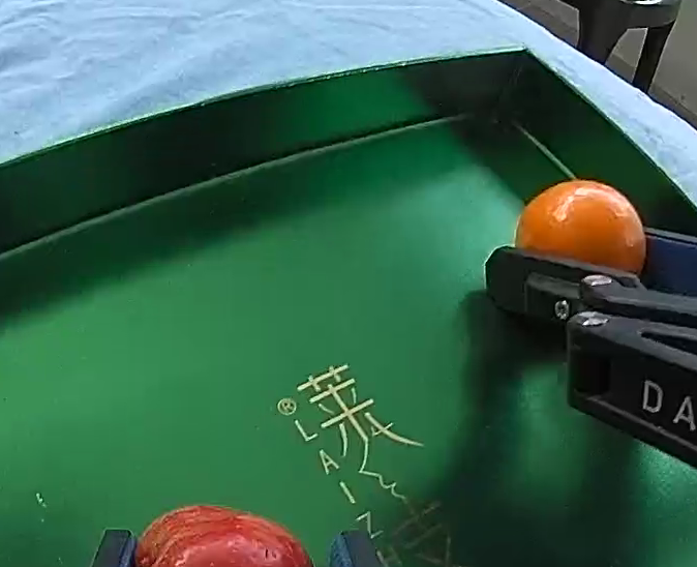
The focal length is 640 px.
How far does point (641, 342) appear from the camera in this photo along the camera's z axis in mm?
110

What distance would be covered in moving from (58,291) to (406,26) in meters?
0.222

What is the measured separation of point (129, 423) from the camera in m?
0.141

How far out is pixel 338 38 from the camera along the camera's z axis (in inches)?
10.93

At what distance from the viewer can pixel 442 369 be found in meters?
0.172

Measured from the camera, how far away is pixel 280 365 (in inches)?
6.32

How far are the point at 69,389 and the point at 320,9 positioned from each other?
0.232 meters

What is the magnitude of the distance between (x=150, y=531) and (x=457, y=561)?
0.241 ft

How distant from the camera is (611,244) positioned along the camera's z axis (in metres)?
0.175

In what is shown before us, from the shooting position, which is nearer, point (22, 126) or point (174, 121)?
point (174, 121)

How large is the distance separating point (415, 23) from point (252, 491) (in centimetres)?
25.4

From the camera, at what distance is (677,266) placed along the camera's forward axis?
177 millimetres

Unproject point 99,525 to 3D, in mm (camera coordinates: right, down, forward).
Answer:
(-54, 52, 124)

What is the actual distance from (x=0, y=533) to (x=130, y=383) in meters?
0.049

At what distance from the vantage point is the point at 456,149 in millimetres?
239

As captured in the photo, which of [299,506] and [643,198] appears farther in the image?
[643,198]

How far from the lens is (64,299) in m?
0.158

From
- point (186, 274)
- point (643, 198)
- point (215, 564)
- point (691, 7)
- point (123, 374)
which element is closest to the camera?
point (215, 564)

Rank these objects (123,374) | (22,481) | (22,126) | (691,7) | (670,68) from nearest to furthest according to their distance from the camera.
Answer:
(22,481)
(123,374)
(22,126)
(691,7)
(670,68)

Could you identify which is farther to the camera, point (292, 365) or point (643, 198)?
point (643, 198)

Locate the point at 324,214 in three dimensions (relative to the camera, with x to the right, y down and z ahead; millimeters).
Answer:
(-7, -22, 200)

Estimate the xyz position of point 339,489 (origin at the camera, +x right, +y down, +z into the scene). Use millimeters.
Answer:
(-1, 48, 143)

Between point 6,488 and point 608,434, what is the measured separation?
16.1 centimetres
